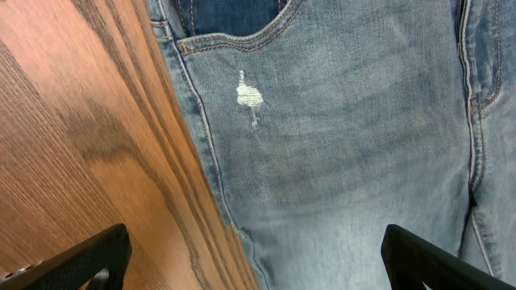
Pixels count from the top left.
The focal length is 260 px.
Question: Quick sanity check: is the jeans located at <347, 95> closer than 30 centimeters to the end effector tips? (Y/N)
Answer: Y.

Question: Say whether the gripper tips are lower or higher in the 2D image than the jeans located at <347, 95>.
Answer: Lower.

